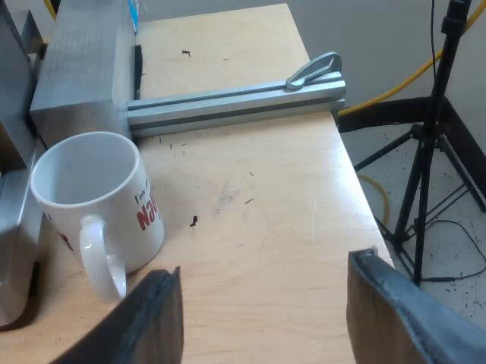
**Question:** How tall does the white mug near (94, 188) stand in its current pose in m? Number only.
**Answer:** 0.094

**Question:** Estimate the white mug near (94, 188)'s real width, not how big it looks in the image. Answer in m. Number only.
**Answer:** 0.077

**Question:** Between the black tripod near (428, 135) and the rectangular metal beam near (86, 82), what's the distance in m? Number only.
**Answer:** 0.725

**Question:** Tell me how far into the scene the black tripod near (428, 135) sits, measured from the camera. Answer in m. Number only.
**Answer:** 0.955

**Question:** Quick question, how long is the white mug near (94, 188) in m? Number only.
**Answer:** 0.121

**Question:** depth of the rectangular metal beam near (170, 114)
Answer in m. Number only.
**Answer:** 0.497

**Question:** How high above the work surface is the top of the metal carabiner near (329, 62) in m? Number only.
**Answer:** 0.048

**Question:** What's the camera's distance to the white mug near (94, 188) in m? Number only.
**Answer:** 0.411

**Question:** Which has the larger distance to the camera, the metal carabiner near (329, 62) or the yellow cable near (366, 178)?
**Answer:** yellow cable

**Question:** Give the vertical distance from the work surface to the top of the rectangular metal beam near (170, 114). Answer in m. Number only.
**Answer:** 0.033

